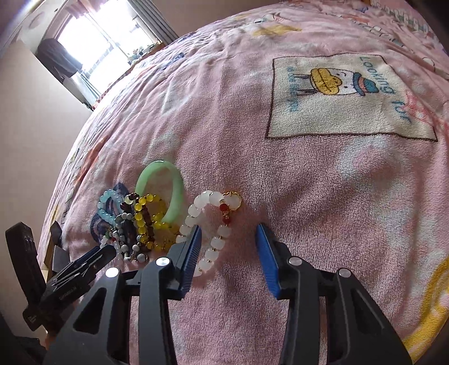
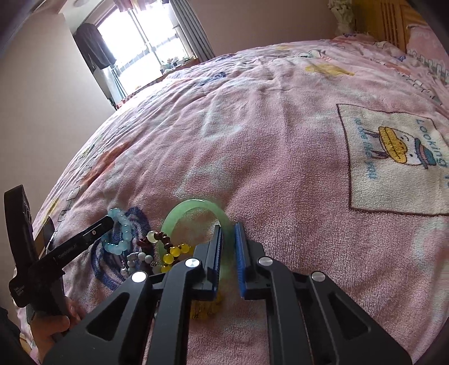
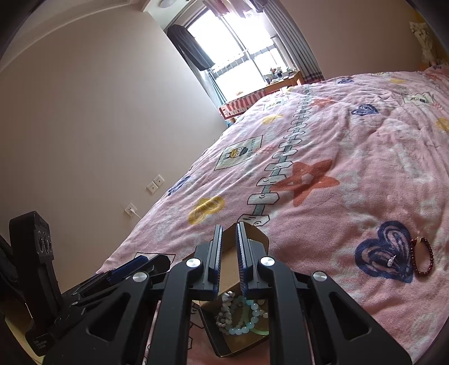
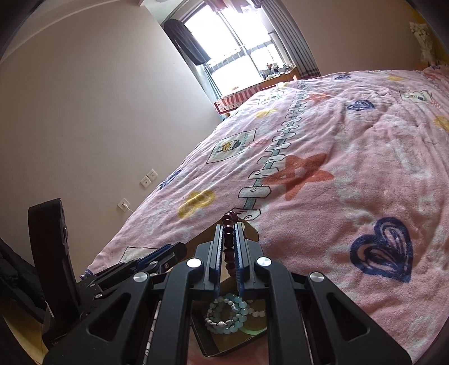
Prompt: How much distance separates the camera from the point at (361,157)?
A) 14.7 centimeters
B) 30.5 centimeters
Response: B)

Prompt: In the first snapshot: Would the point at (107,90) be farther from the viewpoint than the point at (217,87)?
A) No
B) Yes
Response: B)

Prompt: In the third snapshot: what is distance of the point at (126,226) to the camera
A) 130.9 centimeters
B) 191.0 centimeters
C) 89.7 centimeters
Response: A)

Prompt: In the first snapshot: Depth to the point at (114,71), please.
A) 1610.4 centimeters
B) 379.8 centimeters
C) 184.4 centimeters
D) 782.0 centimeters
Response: C)

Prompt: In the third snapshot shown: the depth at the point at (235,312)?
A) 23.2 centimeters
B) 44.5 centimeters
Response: A)

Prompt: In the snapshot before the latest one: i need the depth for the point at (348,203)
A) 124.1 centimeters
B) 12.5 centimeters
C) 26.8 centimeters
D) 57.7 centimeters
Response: C)

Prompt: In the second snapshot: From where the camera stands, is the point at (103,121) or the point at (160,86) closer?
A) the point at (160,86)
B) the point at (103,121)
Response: A)

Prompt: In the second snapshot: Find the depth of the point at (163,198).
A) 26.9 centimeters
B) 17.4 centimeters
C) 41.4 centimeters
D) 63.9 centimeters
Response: B)

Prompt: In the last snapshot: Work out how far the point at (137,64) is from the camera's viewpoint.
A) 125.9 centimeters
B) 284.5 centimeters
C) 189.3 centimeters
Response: A)

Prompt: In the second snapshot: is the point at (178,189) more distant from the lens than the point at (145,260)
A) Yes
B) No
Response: A)

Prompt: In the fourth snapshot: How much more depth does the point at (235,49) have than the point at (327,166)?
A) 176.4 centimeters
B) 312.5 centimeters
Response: A)

